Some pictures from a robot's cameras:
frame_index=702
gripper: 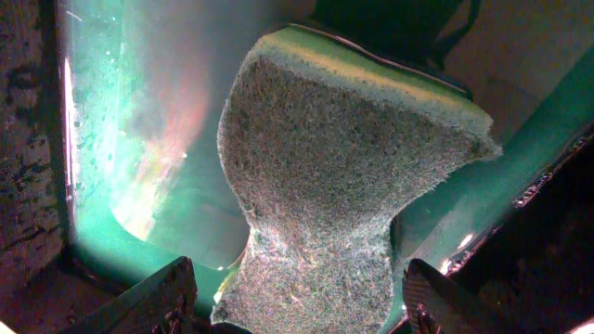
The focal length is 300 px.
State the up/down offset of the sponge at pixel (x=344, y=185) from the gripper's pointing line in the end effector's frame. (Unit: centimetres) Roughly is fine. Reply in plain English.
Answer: A correction of 3 cm up.
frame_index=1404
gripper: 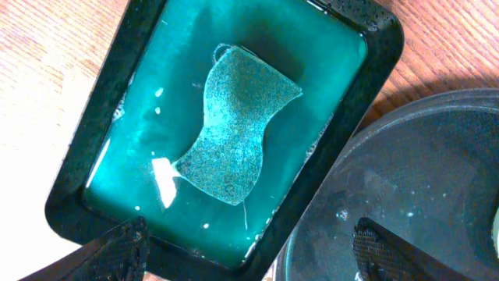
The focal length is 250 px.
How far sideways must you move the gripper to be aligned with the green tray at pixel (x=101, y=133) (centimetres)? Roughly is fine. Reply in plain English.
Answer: That's 13 cm to the left.
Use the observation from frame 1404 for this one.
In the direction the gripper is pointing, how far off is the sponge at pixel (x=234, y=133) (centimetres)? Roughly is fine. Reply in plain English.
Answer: 13 cm.
